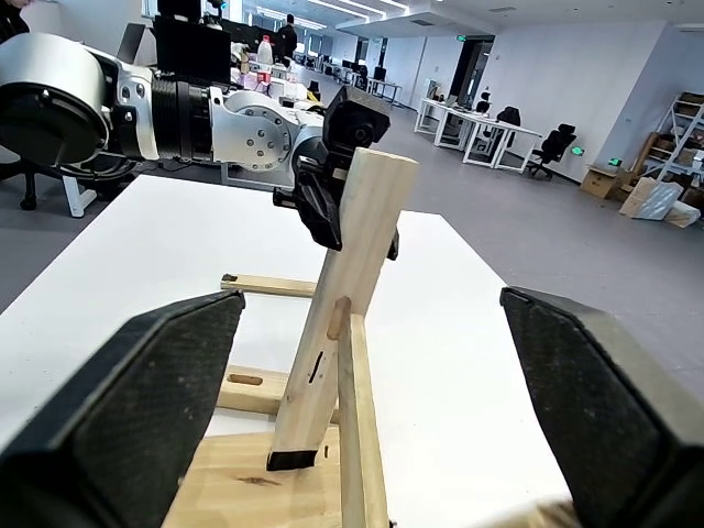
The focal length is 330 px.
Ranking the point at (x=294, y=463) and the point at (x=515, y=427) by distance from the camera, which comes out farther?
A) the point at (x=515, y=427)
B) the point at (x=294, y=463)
A
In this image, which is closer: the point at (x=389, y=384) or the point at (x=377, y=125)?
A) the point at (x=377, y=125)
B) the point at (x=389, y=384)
A
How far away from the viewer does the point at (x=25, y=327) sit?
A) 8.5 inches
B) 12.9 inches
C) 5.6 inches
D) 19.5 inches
B
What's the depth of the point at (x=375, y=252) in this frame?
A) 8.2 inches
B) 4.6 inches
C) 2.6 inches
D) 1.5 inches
A
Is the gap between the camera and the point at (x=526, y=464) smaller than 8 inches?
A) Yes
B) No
B
